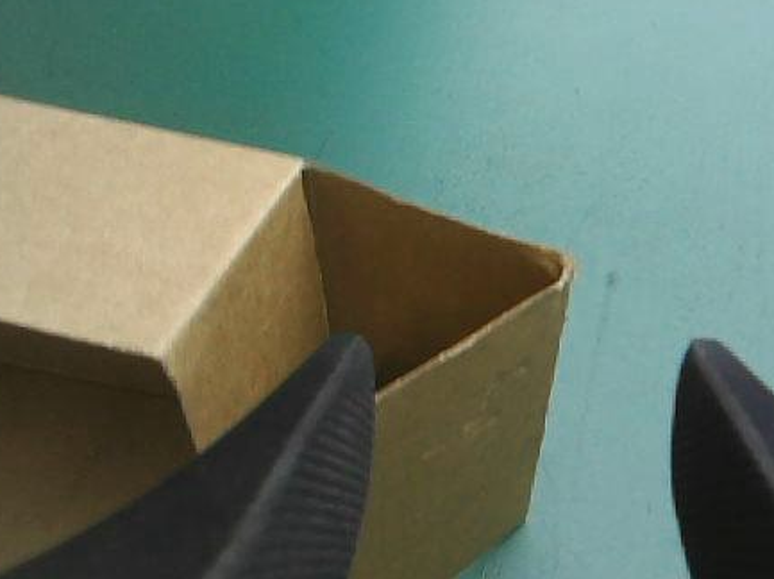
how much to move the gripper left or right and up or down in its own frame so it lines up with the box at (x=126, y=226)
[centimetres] left: 12.1cm / down: 4.0cm
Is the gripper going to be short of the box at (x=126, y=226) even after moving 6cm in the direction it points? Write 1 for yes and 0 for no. 1
